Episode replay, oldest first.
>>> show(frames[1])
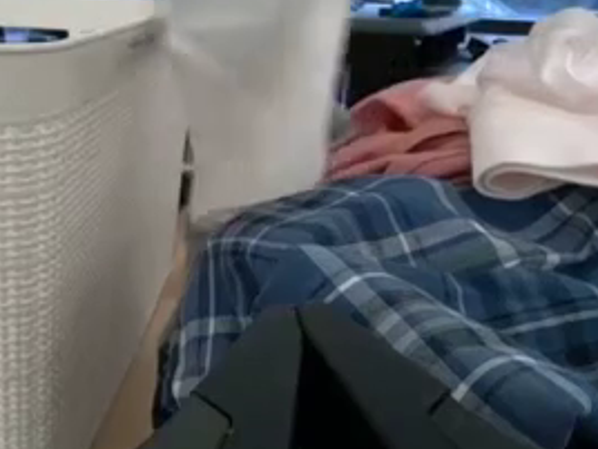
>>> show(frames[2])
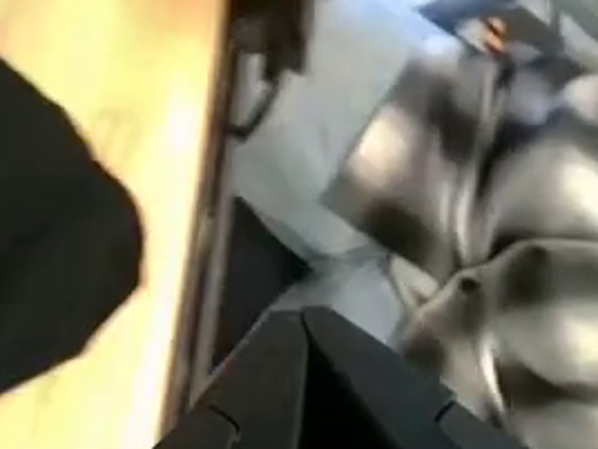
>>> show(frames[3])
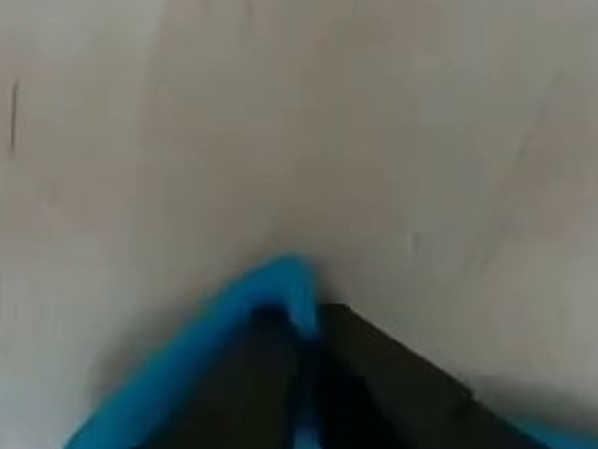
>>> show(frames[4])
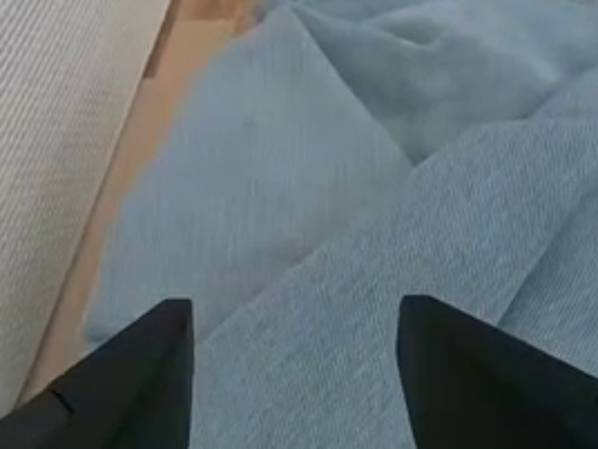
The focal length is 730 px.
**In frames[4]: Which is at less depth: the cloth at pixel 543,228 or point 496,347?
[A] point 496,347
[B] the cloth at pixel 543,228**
A

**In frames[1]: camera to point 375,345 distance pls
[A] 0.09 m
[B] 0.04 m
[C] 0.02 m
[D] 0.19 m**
A

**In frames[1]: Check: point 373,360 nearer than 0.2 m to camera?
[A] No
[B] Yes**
B

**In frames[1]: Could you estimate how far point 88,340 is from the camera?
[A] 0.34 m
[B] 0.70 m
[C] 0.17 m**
A

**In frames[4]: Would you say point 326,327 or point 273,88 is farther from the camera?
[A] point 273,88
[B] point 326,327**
A

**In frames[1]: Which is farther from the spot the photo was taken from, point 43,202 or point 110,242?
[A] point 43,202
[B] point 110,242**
B

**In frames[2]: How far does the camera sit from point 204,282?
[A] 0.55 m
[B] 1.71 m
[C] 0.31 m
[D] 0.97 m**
C

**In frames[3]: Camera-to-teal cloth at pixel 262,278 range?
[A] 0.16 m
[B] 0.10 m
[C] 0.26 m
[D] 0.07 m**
B

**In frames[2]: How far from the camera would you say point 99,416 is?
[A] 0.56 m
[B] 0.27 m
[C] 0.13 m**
B

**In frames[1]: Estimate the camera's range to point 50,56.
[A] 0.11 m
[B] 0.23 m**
B

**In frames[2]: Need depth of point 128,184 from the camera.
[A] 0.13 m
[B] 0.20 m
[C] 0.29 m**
C

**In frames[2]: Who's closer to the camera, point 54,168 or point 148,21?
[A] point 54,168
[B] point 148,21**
A

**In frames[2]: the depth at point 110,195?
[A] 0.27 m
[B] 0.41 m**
A

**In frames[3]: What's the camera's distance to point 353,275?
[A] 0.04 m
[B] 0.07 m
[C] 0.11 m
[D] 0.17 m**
C

